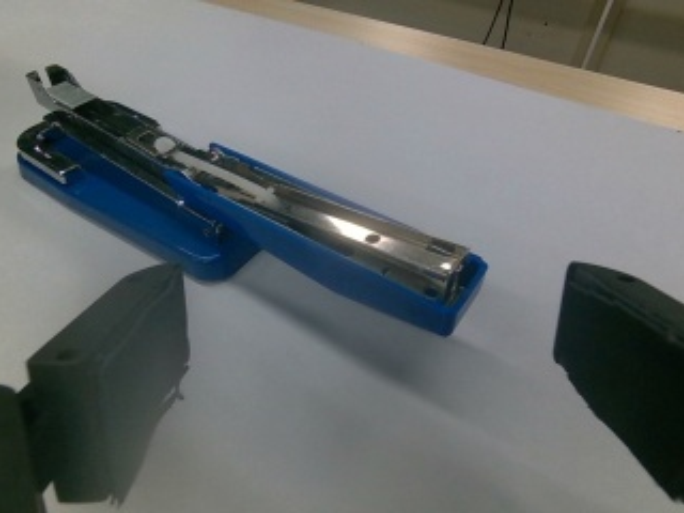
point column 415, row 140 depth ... 0.240 m
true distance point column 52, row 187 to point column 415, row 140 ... 0.171 m
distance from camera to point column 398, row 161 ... 0.226 m
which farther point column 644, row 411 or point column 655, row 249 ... Point column 655, row 249
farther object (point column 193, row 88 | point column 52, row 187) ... Point column 193, row 88
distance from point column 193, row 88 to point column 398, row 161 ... 0.137 m
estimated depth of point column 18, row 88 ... 0.273 m
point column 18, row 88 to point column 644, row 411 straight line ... 0.338 m
